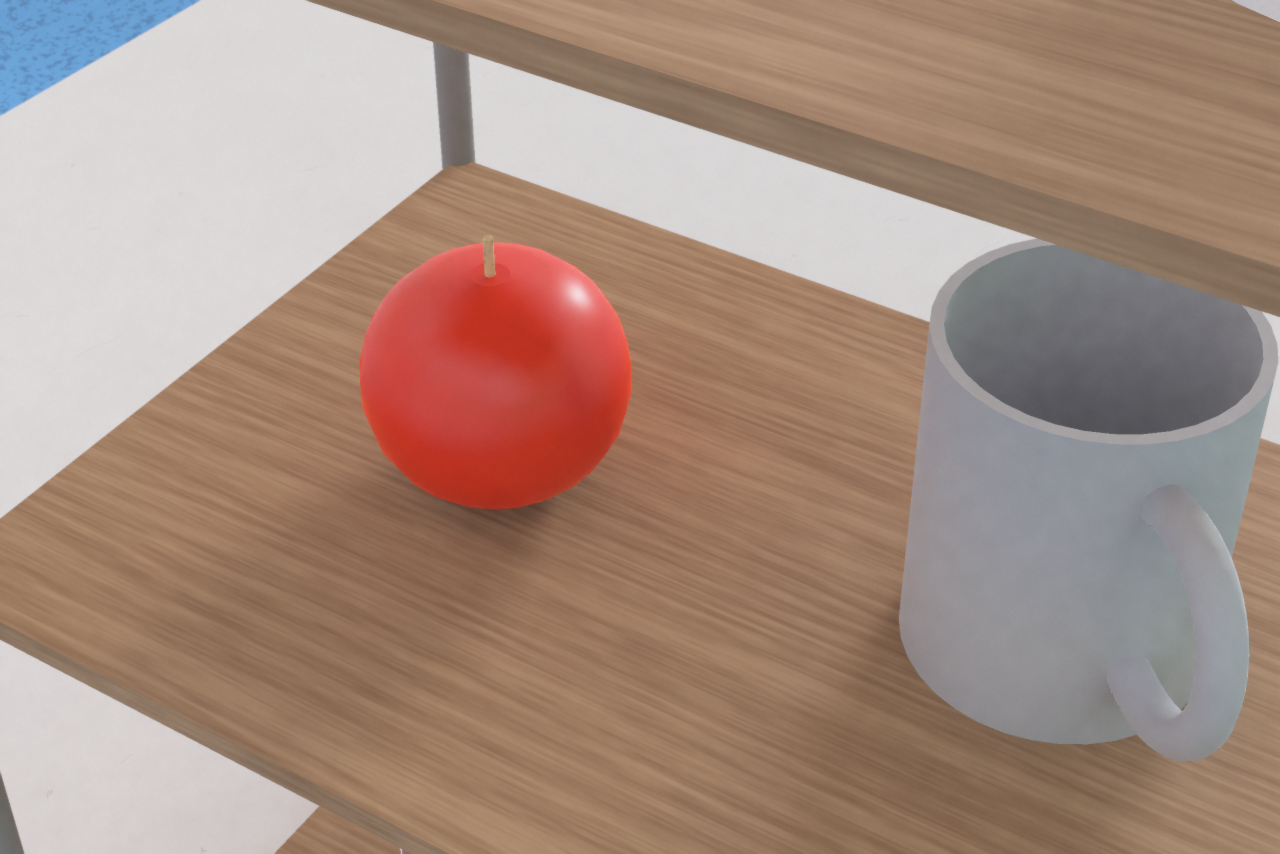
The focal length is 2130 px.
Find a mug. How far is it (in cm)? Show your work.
Pixel: (1079, 516)
Endpoints: (913, 479), (1241, 513)
Span in the image = sqrt((1241 - 913)**2 + (513 - 479)**2) = 330 px
Physical span ~ 6.8 cm
Depth = focal length * physical span / span in the image = 2130 * 6.8 / 330 = 43.9 cm
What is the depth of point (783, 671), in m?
0.481
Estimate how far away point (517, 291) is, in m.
0.493
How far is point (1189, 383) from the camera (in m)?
0.469
